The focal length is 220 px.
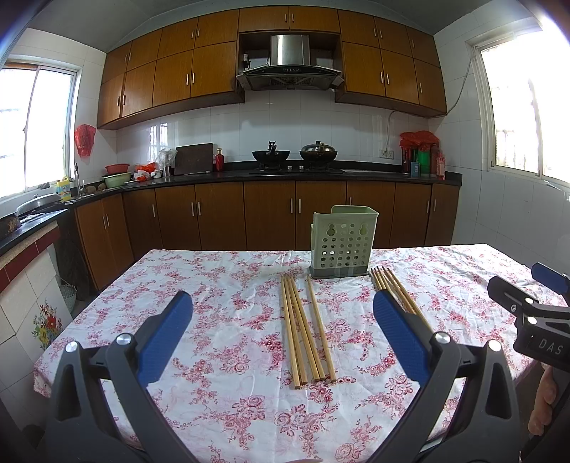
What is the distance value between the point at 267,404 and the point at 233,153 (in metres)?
2.017

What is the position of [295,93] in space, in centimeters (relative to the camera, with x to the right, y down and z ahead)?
(11.0, -129.1, 174.2)

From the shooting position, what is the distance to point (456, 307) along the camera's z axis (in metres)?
0.294

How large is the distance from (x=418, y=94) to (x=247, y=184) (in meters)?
1.711

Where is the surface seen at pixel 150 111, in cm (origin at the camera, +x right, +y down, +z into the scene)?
(-123.3, -111.5, 151.7)

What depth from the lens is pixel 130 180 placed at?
1.838 meters

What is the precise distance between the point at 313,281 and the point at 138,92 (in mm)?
2176

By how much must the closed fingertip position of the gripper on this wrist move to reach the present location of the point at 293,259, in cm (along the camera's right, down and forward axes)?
(2.3, 3.0, 38.8)

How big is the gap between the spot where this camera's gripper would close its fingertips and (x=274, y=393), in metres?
0.154

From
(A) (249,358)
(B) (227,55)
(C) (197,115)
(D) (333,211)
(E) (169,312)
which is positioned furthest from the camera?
(C) (197,115)

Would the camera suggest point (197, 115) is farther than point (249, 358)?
Yes

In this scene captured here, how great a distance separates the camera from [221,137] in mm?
1869

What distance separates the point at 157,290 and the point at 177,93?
5.785 feet

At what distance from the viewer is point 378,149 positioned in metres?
1.893

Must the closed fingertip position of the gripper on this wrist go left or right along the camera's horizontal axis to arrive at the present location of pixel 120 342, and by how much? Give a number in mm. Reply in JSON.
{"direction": "left", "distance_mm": 63}

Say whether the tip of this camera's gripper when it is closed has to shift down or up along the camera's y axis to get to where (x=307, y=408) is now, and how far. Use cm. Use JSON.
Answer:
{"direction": "down", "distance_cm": 14.8}

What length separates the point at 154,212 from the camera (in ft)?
5.001

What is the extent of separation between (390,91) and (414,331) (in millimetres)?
2001

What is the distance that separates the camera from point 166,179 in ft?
5.401

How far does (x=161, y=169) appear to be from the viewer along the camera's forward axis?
1.857 meters

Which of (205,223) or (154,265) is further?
(205,223)

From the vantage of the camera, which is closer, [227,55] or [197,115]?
[227,55]

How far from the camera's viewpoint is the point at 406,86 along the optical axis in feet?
4.509

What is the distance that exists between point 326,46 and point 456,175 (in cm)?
169.3

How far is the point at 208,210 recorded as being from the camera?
5.001 feet

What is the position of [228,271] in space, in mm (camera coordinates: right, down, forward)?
(-120, 86, 459)

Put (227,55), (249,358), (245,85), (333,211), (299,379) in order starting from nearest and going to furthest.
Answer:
(299,379), (249,358), (333,211), (227,55), (245,85)
